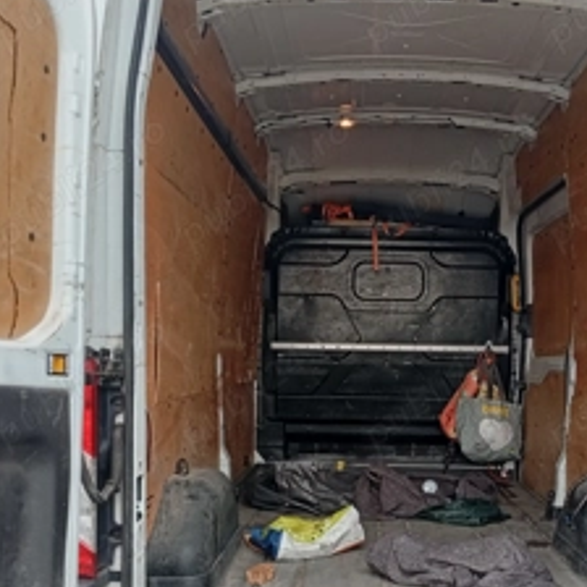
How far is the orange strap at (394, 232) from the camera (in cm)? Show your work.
Endpoints: (407, 223), (372, 268)
Physical size: about 37.0 cm
Apparent size = sqrt((407 - 372)^2 + (268 - 223)^2) = 57 px
Focal length: about 870 px
Distance from the camera = focal length * physical size / apparent size = 870 * 37.0 / 57 = 564.7 cm
